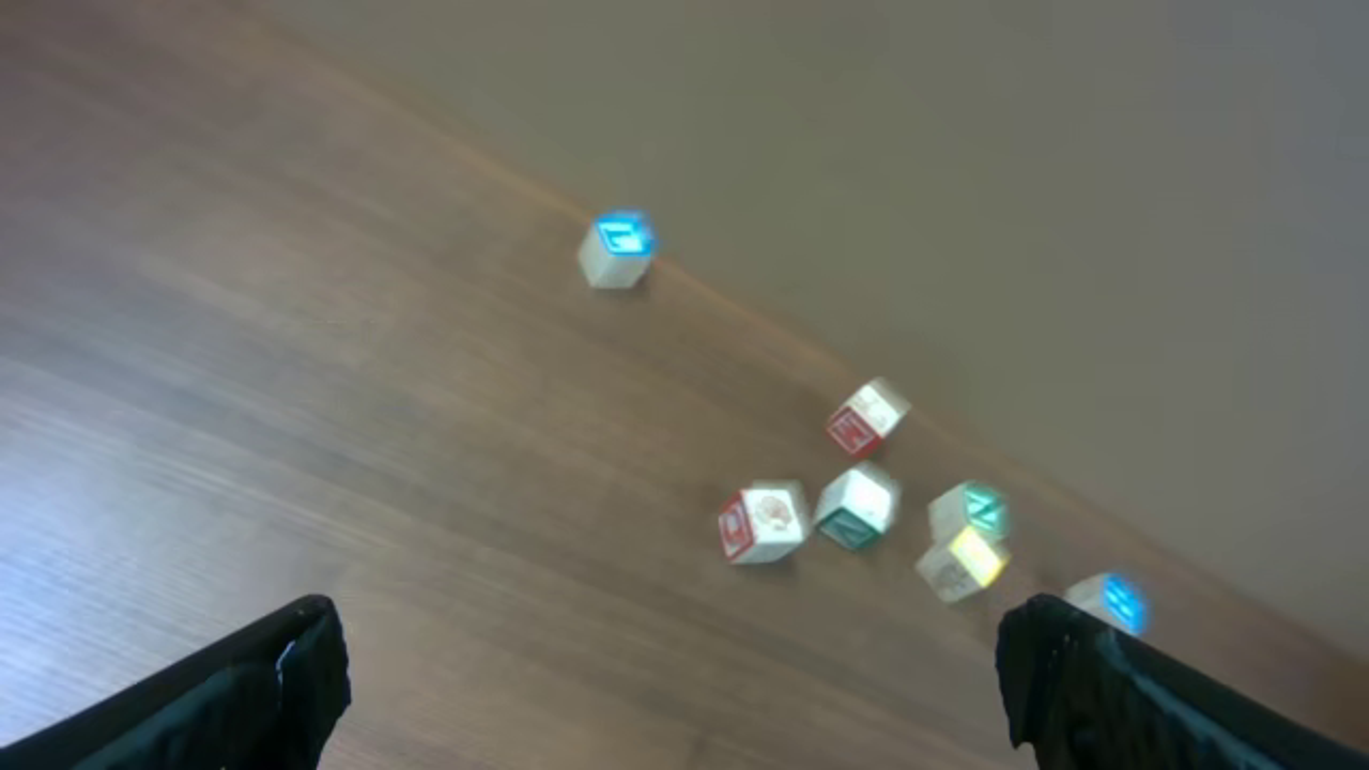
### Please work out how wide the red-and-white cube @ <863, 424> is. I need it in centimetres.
3.3 cm

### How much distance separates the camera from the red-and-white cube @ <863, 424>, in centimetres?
43.2 cm

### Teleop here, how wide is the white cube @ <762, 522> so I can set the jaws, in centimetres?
4.5 cm

